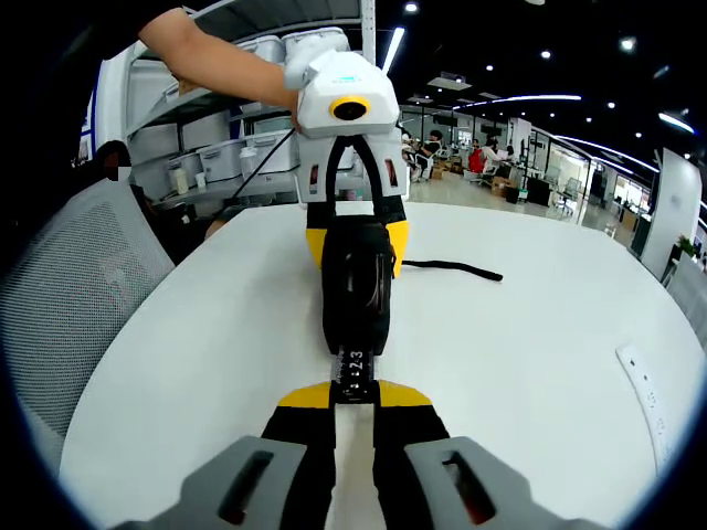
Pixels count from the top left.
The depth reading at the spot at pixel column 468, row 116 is 442.6 cm.
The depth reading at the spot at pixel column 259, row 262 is 28.2 cm.
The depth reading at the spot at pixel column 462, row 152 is 464.1 cm.
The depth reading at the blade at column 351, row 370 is 12.7 cm.
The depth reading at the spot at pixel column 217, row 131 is 182.9 cm.
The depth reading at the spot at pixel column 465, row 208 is 47.7 cm.
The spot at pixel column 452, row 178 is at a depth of 456.1 cm.
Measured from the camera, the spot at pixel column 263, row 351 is 16.6 cm away.
